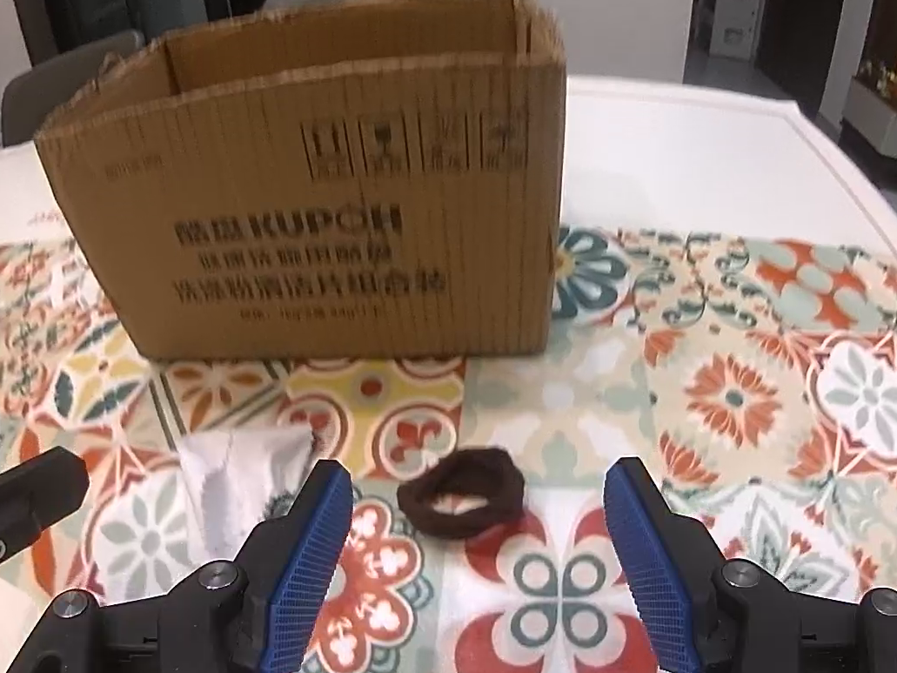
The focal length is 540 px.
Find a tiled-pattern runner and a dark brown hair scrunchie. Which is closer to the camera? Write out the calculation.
Tiled-pattern runner: at (774, 391), depth ≈ 25.0 cm
Dark brown hair scrunchie: at (463, 493), depth ≈ 21.9 cm
Compare the depths: 21.9 < 25.0
Closer to the camera: dark brown hair scrunchie
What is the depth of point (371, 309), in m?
0.243
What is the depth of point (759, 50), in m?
2.790
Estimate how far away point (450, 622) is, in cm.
18.2
